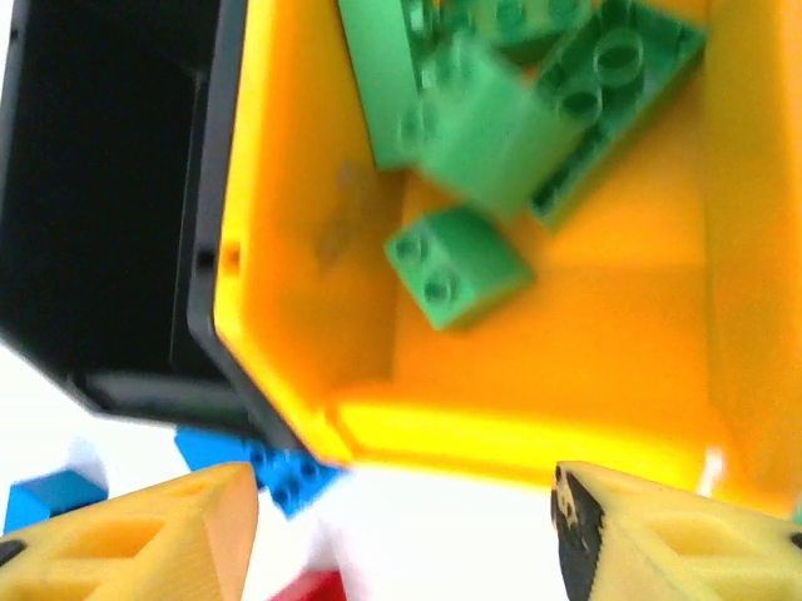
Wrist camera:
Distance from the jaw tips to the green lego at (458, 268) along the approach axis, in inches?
It's 2.6 inches.
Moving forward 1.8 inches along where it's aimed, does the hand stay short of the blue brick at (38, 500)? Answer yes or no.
yes
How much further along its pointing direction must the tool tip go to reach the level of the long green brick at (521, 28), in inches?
4.0 inches more.
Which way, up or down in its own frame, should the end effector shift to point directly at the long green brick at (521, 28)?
In the tool frame, the vertical direction toward the long green brick at (521, 28) is up.
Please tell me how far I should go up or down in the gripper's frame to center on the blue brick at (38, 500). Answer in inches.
The gripper's vertical error to the blue brick at (38, 500), expressed in its own frame, is 5.3 inches down.
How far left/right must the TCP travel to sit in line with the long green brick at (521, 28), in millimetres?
For the long green brick at (521, 28): 36 millimetres right.
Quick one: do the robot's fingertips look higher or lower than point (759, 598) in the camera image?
The robot's fingertips are higher in the camera image.
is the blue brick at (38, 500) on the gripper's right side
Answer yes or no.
no
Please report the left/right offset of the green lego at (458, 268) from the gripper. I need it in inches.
Probably 0.6 inches right.
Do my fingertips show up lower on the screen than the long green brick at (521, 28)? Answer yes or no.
Yes.
